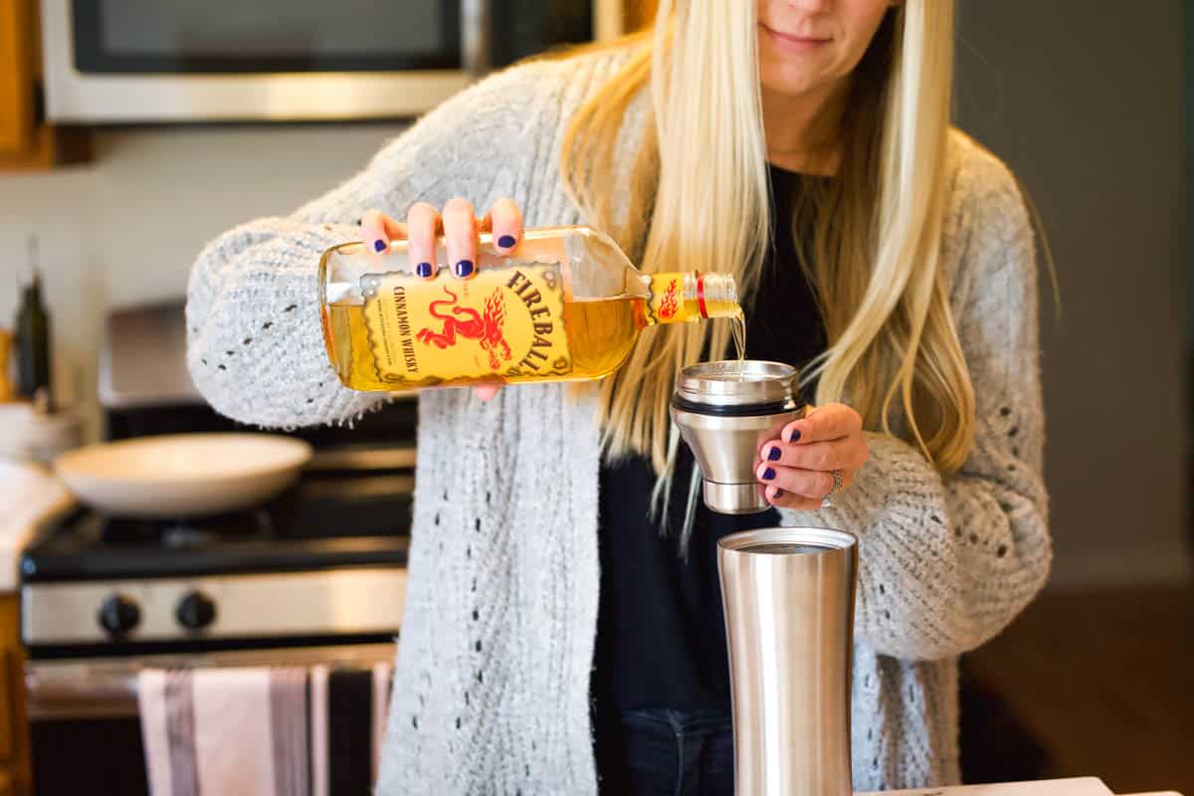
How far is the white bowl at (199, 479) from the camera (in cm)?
201.0
